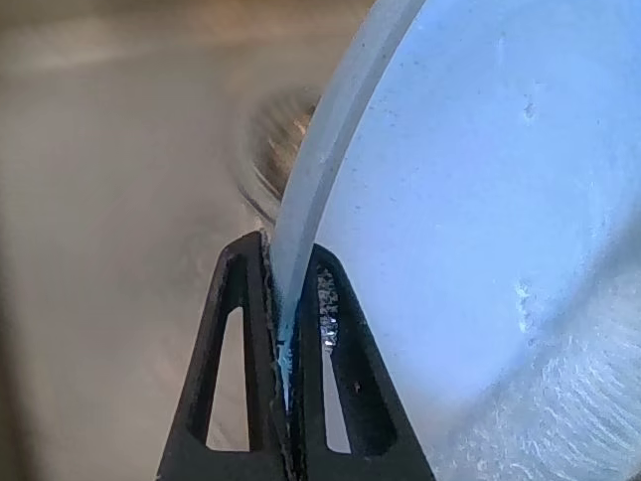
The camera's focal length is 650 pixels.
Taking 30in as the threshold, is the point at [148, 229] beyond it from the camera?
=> no
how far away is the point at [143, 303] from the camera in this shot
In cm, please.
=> 45.1cm
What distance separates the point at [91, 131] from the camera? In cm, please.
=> 44.7cm
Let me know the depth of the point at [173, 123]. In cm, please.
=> 46.4cm
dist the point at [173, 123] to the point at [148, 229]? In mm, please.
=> 78mm
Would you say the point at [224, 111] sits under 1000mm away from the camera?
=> yes
